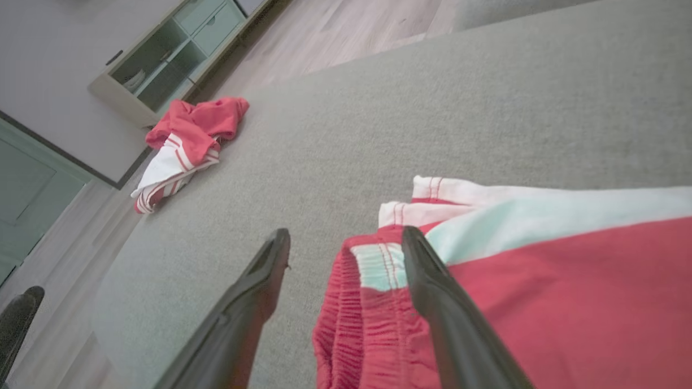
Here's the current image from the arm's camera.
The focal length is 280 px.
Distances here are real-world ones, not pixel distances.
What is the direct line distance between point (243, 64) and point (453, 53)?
Approx. 212.0 centimetres.
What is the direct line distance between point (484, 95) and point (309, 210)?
Approx. 16.3 centimetres.
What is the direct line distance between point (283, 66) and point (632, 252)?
Approx. 176.9 centimetres.
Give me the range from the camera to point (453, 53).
Approx. 27.7 centimetres.
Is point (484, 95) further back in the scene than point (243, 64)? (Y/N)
N.
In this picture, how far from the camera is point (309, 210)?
Approx. 23.6 centimetres.
